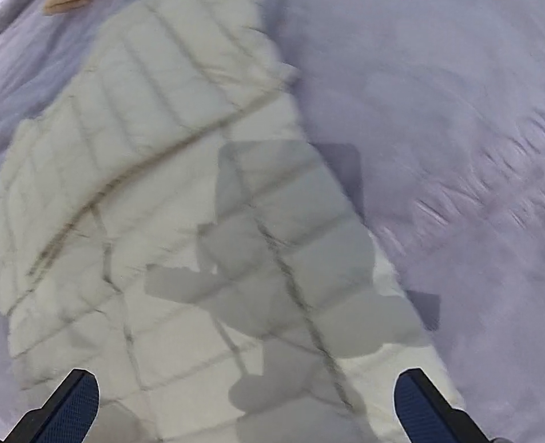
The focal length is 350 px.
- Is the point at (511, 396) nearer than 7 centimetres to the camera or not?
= no
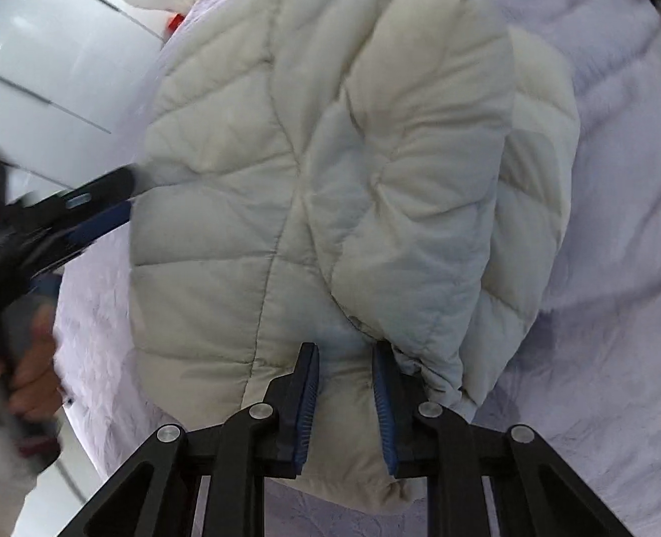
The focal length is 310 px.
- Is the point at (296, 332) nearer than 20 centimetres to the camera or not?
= yes
